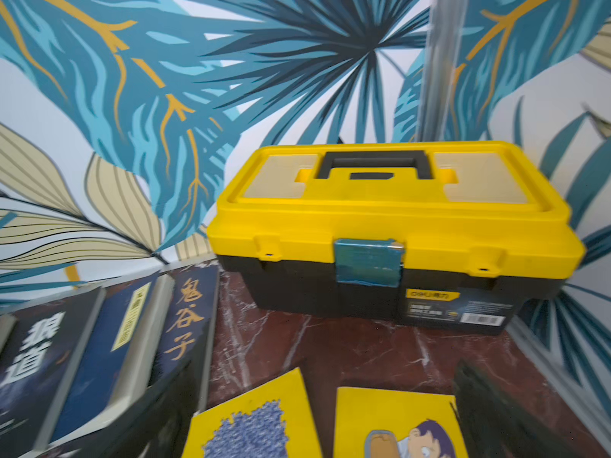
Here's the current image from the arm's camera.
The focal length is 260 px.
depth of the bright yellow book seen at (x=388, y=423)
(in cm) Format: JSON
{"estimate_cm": 25.9}
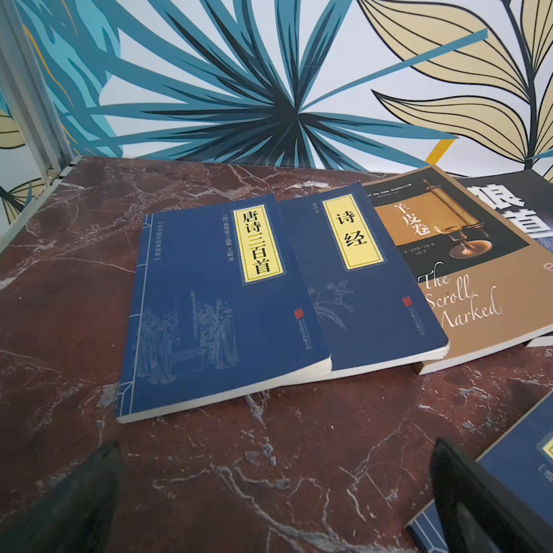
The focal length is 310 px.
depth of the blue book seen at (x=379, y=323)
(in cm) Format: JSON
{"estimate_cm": 21.8}
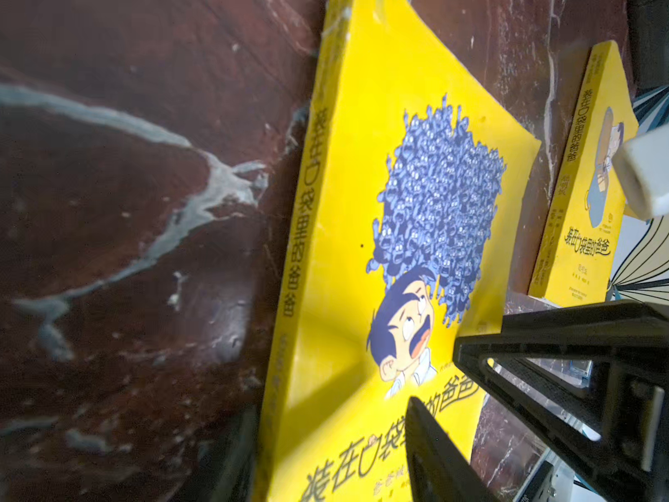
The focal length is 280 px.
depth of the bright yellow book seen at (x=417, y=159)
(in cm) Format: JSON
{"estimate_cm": 10.7}
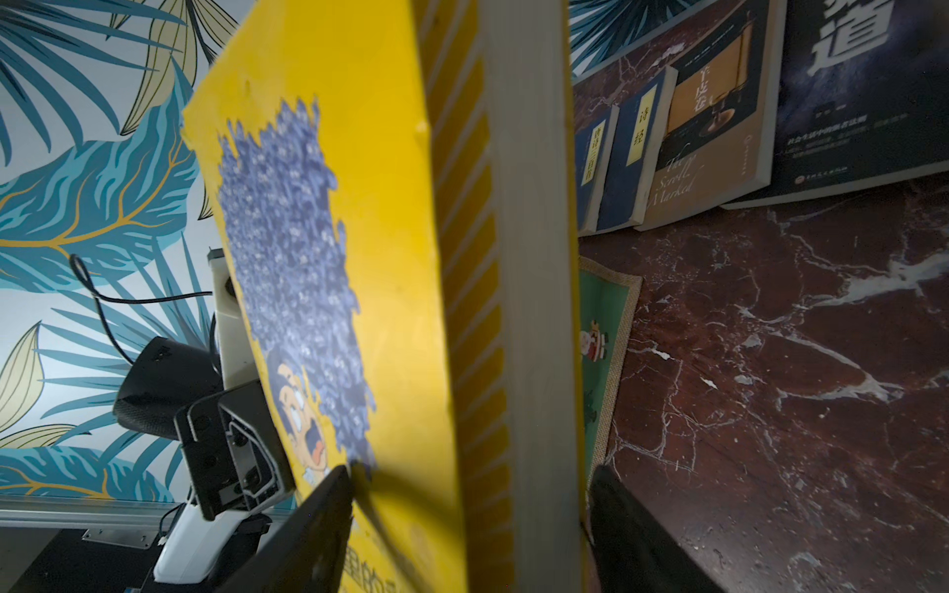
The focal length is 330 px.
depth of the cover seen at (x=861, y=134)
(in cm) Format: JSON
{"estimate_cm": 23.9}
